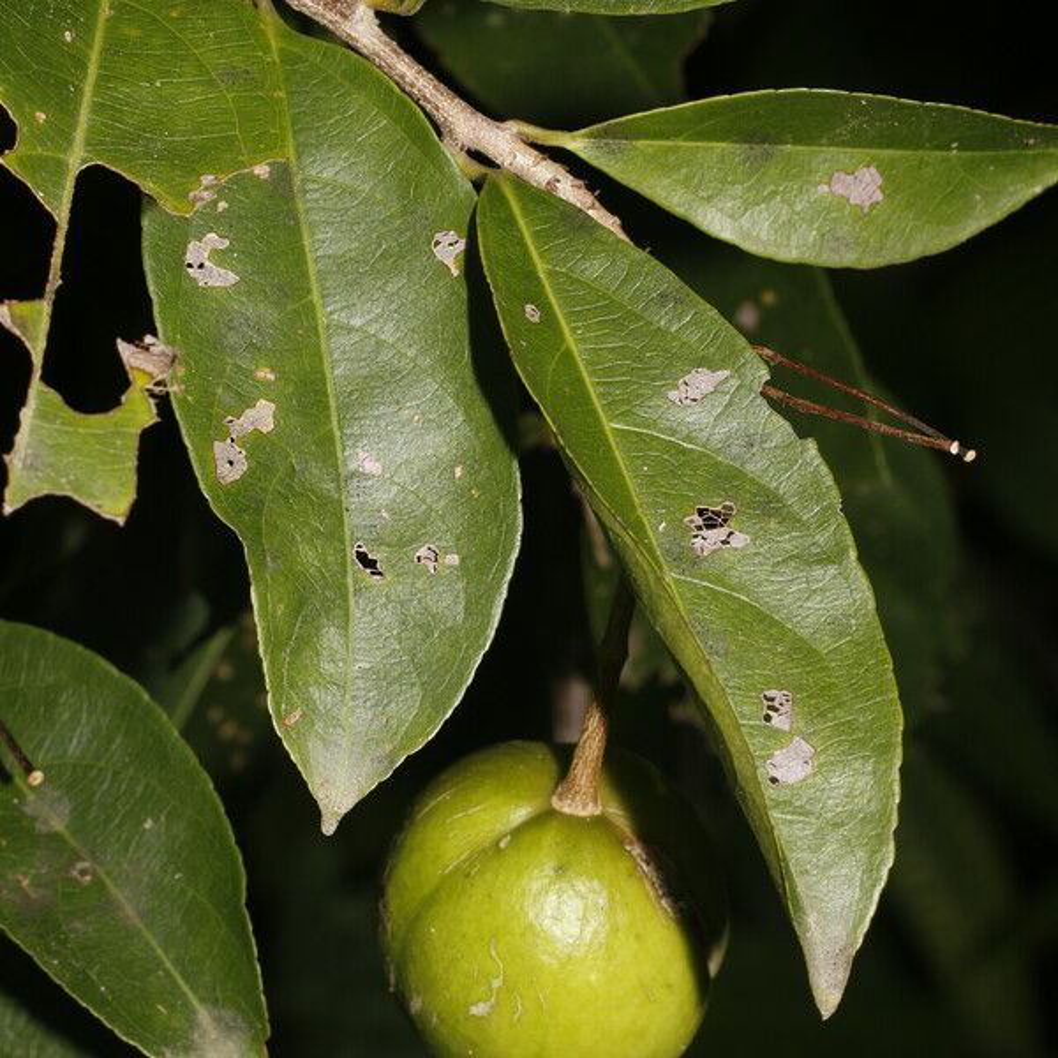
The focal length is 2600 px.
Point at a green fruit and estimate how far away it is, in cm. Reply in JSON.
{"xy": [552, 912], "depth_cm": 22.3}
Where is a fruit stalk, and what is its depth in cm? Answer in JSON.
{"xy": [595, 715], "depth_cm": 23.5}
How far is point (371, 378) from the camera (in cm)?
21.2
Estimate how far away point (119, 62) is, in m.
0.208
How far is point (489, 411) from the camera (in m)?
0.216
